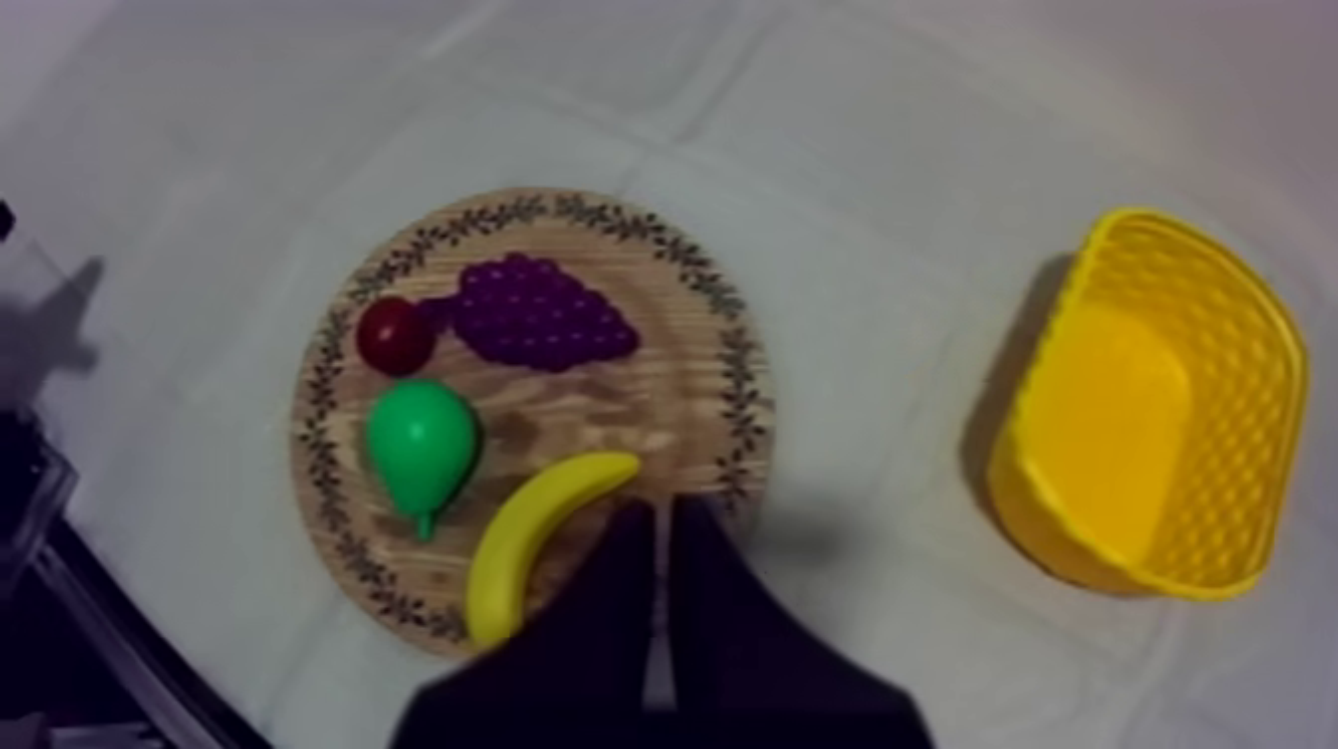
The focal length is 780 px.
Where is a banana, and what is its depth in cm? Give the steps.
Location: (510, 542)
Edges: (465, 625), (597, 452)
Apparent size = √((597 − 465)² + (625 − 452)²) = 218 px
True size ≈ 12.0 cm
Distance from the camera = focal length × true size / apparent size = 780 × 12.0 / 218 = 42.9 cm
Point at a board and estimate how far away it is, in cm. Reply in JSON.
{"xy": [707, 429], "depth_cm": 45.1}
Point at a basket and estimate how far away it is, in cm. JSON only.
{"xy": [1145, 429], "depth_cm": 46.0}
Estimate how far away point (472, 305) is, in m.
0.435
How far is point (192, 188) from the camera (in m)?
0.523
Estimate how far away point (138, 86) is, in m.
0.562
